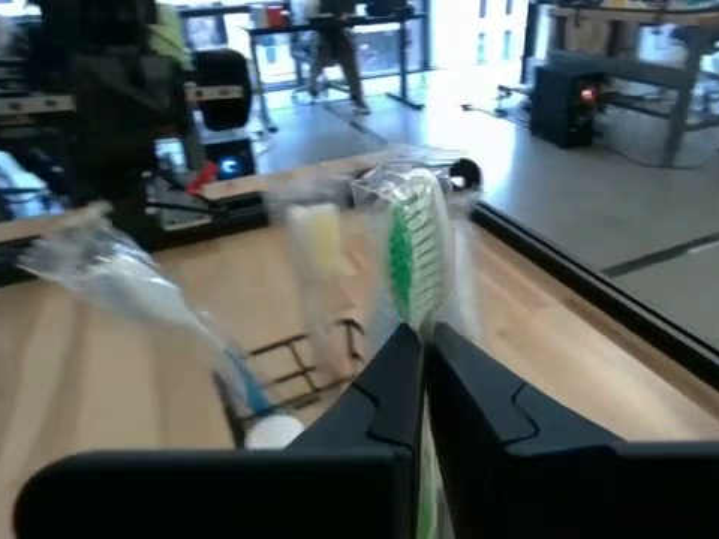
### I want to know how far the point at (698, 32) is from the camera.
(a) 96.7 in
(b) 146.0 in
a

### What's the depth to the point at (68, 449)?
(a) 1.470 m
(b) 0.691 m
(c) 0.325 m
c

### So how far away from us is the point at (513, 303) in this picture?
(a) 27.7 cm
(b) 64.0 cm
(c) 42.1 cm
c

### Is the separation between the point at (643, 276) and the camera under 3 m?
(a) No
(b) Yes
b

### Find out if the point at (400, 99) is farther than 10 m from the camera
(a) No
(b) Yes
a

